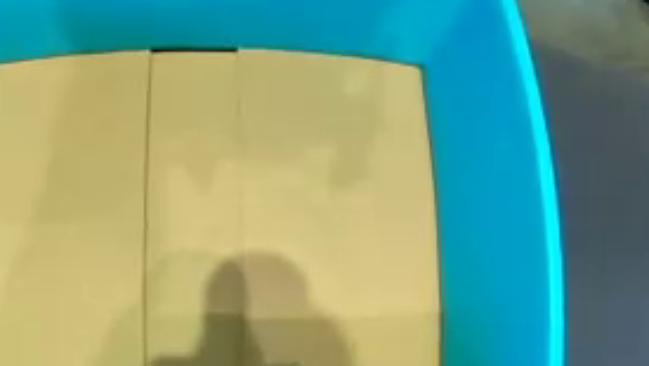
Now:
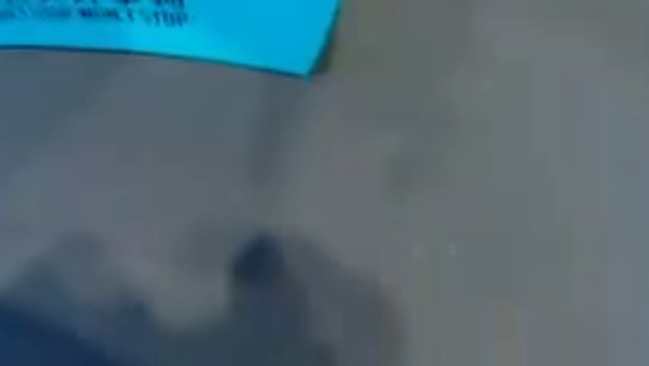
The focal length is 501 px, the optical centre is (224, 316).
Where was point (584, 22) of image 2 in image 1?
[642, 261]
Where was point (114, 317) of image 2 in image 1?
out of view
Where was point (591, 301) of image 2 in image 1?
out of view
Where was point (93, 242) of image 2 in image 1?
out of view
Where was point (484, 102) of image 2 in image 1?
out of view
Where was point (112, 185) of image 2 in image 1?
out of view
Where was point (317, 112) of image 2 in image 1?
out of view
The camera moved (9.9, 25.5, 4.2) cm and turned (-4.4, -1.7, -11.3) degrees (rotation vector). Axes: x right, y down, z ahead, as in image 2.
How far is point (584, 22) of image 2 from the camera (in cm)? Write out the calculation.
Match in image 1: (642, 261)
Lens distortion: too large to triangulate
Estimated depth ≈ 29.0 cm
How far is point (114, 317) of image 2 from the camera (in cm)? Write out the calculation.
Match in image 1: out of view, so can't triangulate
Estimated depth ≈ 32.2 cm
